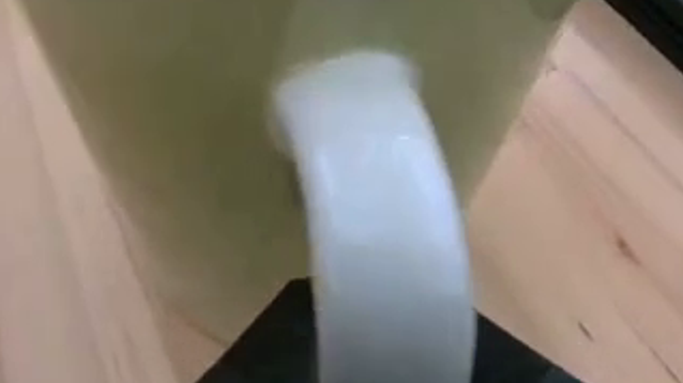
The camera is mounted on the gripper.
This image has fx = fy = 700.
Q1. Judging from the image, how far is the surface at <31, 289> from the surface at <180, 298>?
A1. 44 millimeters

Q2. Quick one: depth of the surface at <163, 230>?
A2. 123 millimeters

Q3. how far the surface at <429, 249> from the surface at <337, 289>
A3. 10 millimeters

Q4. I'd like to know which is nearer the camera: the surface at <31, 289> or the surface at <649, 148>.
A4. the surface at <31, 289>

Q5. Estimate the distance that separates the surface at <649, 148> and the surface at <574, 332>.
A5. 73 millimeters

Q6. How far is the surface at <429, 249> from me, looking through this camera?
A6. 71 millimeters

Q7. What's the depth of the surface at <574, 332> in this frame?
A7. 177 millimeters

